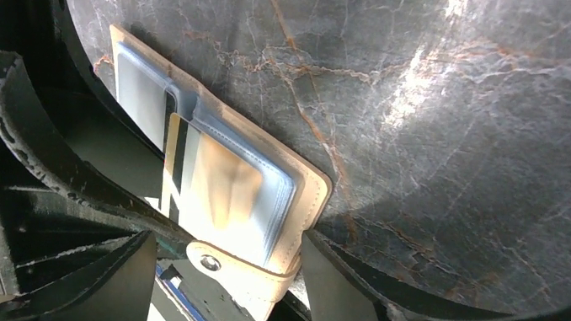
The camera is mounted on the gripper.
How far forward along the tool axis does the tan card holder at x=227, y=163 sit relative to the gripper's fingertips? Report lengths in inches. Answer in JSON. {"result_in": 1.1}
